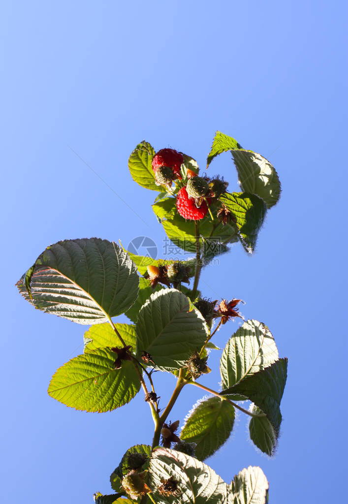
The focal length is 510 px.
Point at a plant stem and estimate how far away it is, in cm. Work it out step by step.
Location: (138, 373)
Edges: (109, 317), (156, 424)
Apparent size = sqrt((156 - 109)^2 + (424 - 317)^2) = 117 px
Real size: about 6.1 cm
Distance from the camera = focal length * real size / apparent size = 510 * 6.1 / 117 = 26.6 cm
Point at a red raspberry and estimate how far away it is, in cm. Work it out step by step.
Location: (168, 161)
Edges: (153, 156), (181, 164)
Apparent size = sqrt((181 - 153)^2 + (164 - 156)^2) = 29 px
Real size: about 1.9 cm
Distance from the camera = focal length * real size / apparent size = 510 * 1.9 / 29 = 33.4 cm
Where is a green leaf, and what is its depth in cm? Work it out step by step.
Location: (81, 281)
Edges: (17, 282), (138, 279)
Apparent size = sqrt((138 - 17)^2 + (282 - 279)^2) = 121 px
Real size: about 6.4 cm
Distance from the camera = focal length * real size / apparent size = 510 * 6.4 / 121 = 27.0 cm
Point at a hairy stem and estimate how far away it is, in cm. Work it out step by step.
Location: (224, 399)
Edges: (187, 380), (265, 415)
Apparent size = sqrt((265 - 187)^2 + (415 - 380)^2) = 85 px
Real size: about 4.6 cm
Distance from the camera = focal length * real size / apparent size = 510 * 4.6 / 85 = 27.6 cm
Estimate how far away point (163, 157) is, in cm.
32.4
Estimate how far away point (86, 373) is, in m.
0.268
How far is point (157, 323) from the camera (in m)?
0.262
